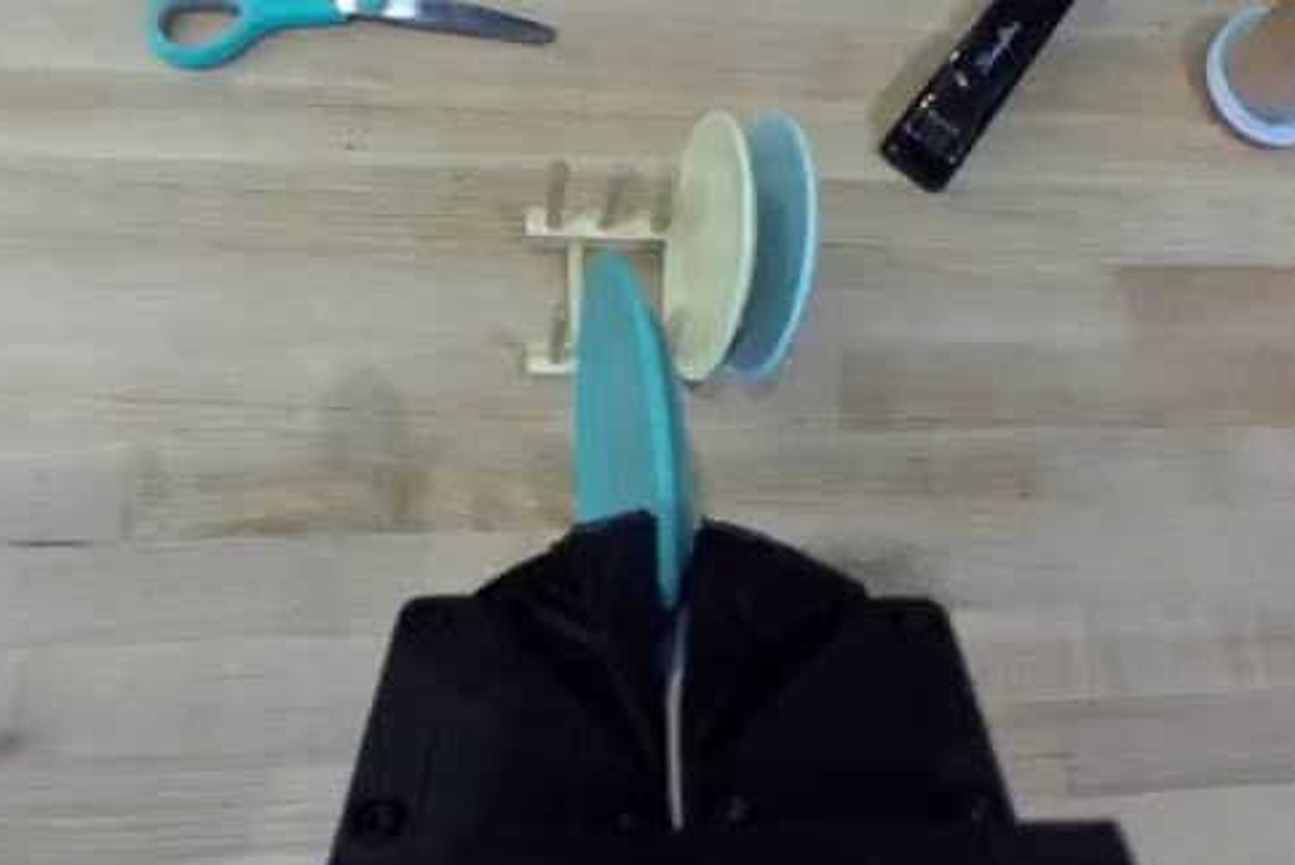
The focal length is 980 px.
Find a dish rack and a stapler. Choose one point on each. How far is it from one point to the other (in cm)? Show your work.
Dish rack: pixel (573, 226), depth ≈ 47.3 cm
Stapler: pixel (969, 87), depth ≈ 47.1 cm
Offset in the image plane ≈ 20.2 cm
Depth offset = 47.3 - 47.1 = 0.2 cm
Total distance = √(offset in the image plane² + depth offset²) = √(20.2² + 0.2²) = 20.2 cm
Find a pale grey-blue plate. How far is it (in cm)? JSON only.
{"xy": [782, 239], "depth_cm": 39.4}
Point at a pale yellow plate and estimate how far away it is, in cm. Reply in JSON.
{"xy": [707, 242], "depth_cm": 42.1}
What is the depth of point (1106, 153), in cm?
54.1
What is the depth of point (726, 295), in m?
0.393
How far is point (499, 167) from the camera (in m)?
0.490
